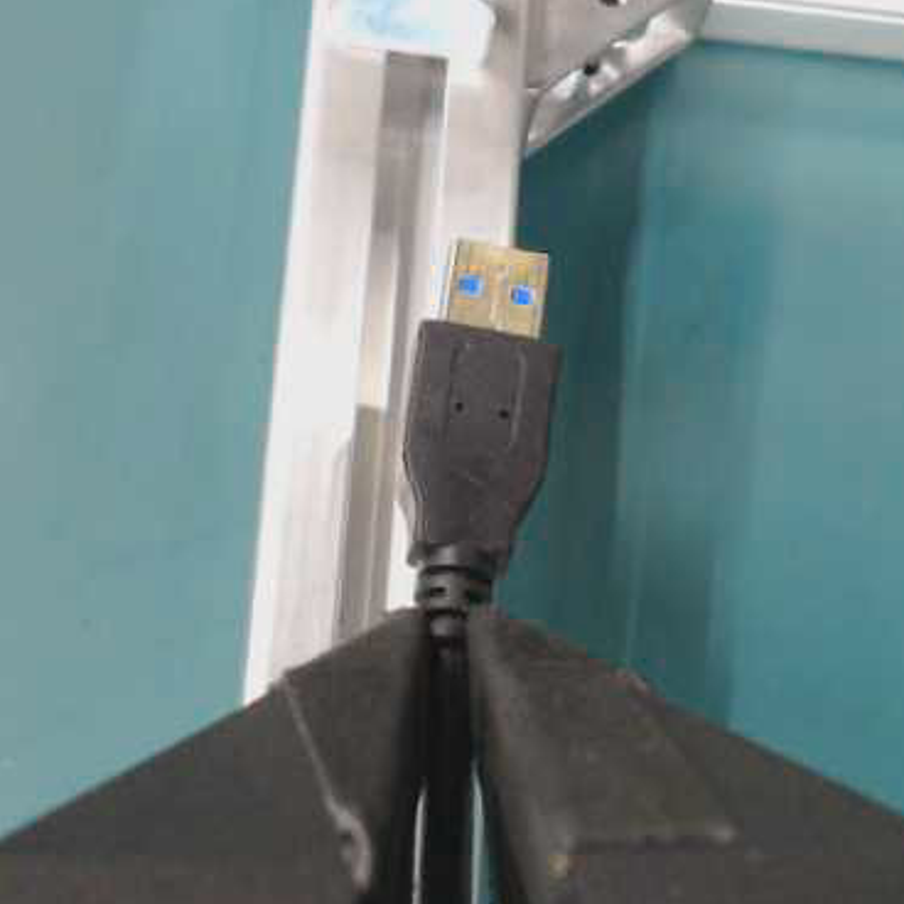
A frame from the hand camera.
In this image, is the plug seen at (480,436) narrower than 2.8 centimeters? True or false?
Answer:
True.
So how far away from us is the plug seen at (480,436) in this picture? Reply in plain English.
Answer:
In camera coordinates, the plug seen at (480,436) has a depth of 163 millimeters.
